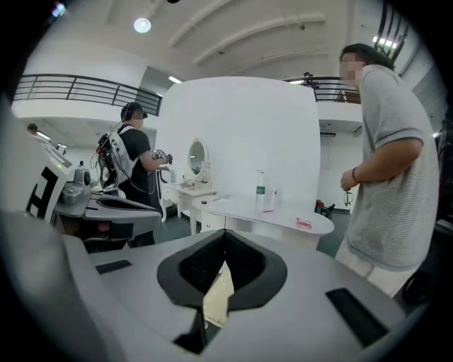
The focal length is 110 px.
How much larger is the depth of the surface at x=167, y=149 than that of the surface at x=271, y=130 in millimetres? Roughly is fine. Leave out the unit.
1338
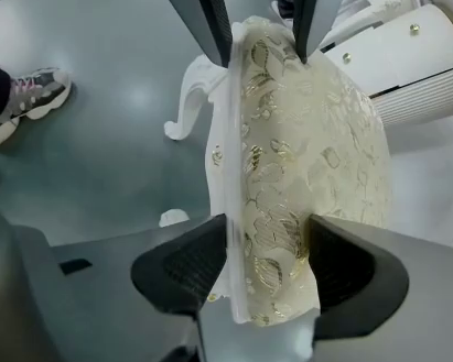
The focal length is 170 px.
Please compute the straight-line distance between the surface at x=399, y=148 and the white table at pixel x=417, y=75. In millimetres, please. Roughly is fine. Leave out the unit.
548
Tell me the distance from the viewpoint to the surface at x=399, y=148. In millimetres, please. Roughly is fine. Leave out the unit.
547
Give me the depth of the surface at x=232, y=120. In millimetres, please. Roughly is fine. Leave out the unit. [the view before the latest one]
1310
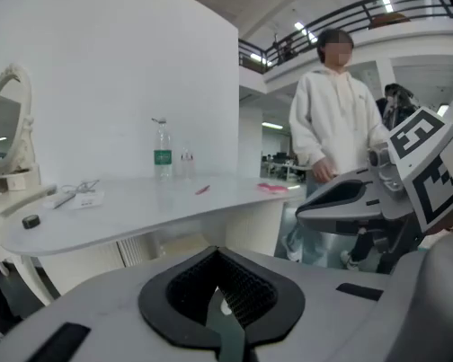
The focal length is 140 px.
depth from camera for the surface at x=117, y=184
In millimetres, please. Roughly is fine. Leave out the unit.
537
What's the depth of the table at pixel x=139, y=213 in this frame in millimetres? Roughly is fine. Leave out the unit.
281
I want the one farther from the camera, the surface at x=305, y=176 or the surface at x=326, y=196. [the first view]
surface at x=326, y=196
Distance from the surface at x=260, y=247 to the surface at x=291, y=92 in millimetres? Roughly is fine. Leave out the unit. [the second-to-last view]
112
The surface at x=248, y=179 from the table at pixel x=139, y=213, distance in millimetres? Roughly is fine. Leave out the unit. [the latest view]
591
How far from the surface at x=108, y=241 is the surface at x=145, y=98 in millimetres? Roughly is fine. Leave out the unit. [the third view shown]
728
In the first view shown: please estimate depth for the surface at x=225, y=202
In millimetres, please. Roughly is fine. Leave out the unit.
966
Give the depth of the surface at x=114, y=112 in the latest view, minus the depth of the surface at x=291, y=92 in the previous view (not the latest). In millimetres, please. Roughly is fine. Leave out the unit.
423
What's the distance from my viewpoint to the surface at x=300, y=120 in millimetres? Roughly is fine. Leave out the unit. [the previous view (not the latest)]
108
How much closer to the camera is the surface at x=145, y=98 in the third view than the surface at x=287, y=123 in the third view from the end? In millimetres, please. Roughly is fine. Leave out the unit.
355
